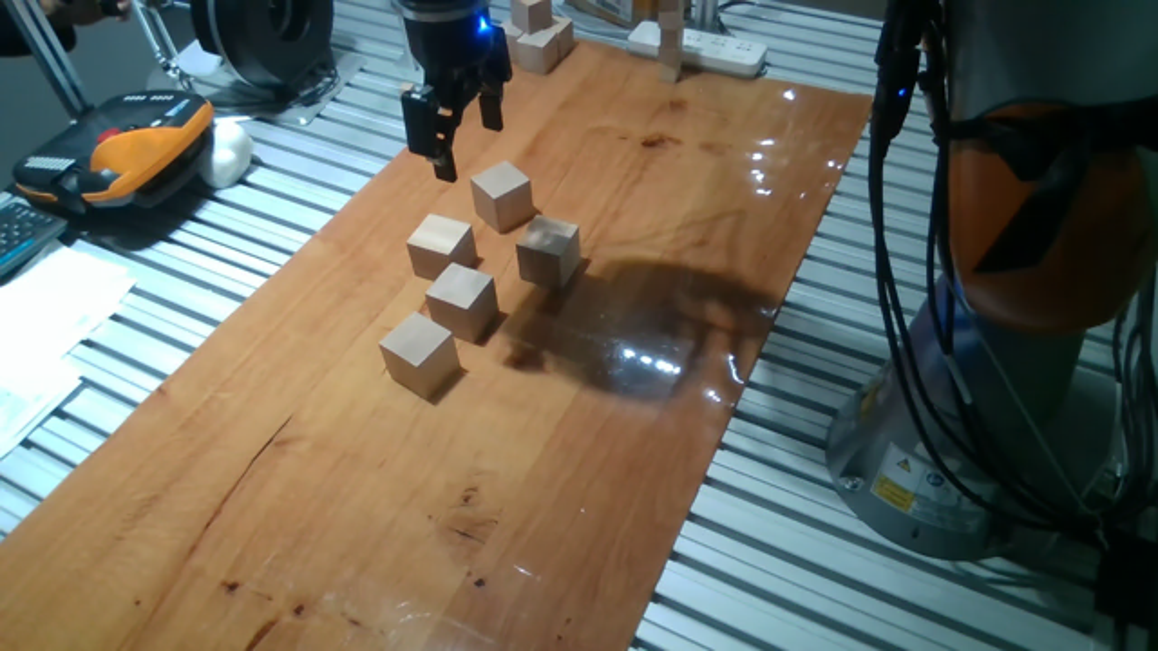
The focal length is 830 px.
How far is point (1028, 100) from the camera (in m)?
0.465
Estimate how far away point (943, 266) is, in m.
0.546
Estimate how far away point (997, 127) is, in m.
0.480
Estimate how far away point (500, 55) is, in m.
0.808
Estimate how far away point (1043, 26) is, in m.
0.448
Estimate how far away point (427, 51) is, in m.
0.716
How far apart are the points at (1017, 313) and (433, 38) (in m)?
0.497
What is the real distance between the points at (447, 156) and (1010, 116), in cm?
48.3
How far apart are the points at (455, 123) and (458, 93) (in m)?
0.027
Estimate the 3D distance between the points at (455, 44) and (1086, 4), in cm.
46.6
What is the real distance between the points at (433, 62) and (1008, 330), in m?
0.500
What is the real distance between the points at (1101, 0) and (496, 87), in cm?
52.6
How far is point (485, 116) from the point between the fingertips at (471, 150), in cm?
4.5
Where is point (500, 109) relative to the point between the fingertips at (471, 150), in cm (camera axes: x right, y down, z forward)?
2.9, -4.3, 0.4
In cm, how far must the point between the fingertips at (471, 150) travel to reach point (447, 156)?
5.8
